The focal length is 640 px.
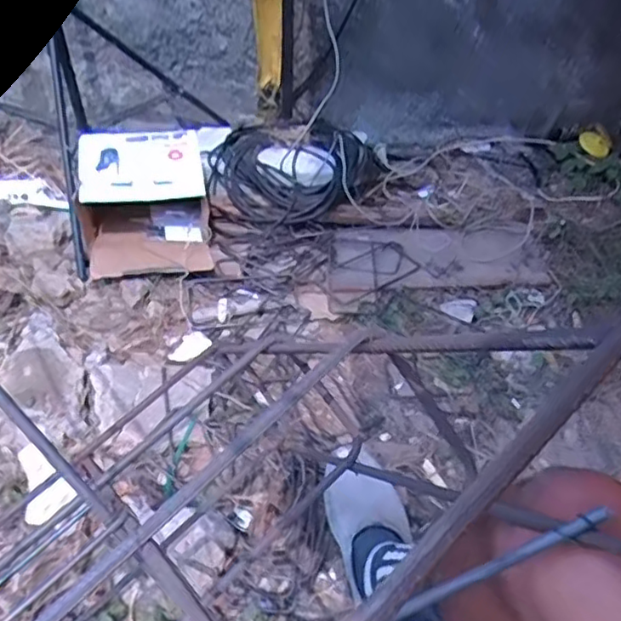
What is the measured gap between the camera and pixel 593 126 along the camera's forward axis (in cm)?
145.1

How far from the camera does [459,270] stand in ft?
3.91

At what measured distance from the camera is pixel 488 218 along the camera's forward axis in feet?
4.23

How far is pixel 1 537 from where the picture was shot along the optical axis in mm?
775

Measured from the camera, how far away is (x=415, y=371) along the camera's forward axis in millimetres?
1037

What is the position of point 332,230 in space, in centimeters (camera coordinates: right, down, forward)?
(4.3, -15.8, 126.5)

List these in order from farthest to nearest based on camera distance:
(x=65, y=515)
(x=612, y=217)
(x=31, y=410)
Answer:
(x=612, y=217) > (x=31, y=410) > (x=65, y=515)

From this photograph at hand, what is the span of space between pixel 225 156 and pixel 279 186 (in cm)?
13.4

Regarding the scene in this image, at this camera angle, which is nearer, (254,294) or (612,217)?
(254,294)

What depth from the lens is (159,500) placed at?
32.54 inches

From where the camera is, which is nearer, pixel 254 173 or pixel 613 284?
pixel 613 284

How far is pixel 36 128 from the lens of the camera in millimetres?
1347

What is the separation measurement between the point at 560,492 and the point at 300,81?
1204 millimetres

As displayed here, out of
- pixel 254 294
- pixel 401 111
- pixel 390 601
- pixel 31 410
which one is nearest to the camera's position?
pixel 390 601

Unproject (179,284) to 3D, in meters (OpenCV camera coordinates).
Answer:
(-0.228, -0.045, 1.113)

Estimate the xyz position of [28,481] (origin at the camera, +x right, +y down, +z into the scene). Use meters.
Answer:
(-0.364, 0.220, 0.821)

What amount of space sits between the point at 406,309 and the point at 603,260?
1.262ft

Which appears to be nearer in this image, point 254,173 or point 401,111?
point 254,173

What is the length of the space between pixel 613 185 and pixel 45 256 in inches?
45.32

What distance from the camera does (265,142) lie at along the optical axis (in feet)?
4.55

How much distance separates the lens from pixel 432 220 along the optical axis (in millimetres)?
1255

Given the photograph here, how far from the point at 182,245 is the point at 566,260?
2.338 feet

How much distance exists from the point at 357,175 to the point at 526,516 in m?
0.99
